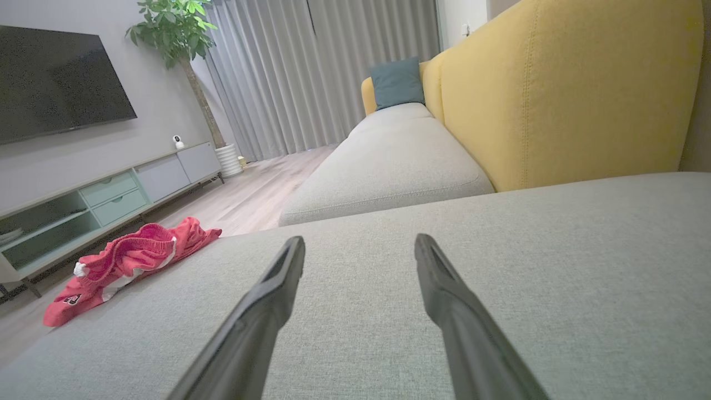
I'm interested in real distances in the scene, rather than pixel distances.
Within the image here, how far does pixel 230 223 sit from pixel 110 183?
1040 mm

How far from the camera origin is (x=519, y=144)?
20.91 inches

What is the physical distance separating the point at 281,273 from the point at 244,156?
4507 millimetres

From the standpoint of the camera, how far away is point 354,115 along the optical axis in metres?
3.674

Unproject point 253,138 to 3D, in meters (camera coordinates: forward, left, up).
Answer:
(4.007, 1.513, 1.231)

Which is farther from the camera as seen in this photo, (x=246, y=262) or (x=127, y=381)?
(x=246, y=262)

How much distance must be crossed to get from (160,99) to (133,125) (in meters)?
0.525

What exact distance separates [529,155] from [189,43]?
11.900 feet

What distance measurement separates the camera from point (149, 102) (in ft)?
9.022

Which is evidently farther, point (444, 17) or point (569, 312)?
point (444, 17)

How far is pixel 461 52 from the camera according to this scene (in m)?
0.916

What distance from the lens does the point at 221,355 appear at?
0.204 ft

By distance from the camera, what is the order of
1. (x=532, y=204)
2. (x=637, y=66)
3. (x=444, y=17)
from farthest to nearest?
(x=444, y=17) → (x=637, y=66) → (x=532, y=204)

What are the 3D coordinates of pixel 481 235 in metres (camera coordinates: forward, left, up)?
(0.323, -0.149, -0.016)

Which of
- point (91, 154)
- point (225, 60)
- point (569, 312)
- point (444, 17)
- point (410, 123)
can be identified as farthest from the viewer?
point (225, 60)

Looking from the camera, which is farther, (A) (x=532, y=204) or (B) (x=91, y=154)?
(B) (x=91, y=154)

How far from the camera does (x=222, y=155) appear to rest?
129.03 inches

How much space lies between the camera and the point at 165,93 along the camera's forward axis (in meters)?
2.949

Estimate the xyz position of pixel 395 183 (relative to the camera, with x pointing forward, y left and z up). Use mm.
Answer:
(670, -97, 96)

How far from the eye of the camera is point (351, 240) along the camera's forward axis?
391 mm

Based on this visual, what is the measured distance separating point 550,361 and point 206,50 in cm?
390.5

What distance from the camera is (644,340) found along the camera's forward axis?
0.574 feet

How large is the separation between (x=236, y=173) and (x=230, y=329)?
3.794 metres
